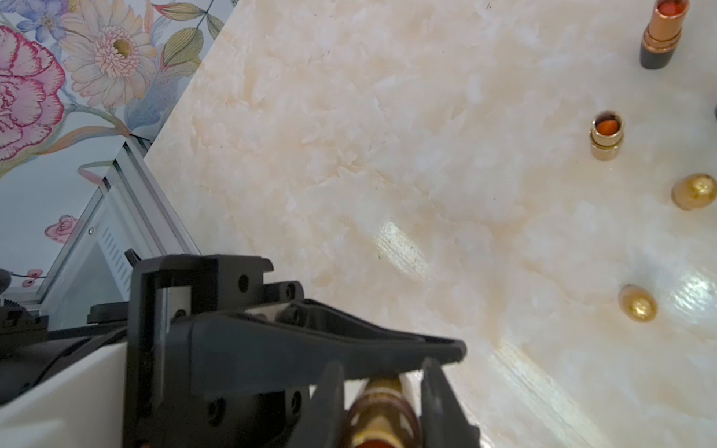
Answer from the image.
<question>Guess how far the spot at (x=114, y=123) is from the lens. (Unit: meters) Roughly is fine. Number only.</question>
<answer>0.55</answer>
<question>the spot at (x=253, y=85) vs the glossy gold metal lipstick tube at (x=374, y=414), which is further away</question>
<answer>spot at (x=253, y=85)</answer>
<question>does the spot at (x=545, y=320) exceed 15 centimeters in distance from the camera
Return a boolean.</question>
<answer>True</answer>
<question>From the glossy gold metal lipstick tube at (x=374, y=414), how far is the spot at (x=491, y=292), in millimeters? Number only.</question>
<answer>227</answer>
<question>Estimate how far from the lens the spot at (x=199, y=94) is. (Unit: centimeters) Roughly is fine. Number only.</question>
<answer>50</answer>
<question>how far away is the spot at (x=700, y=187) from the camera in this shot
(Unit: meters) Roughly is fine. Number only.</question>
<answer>0.21</answer>
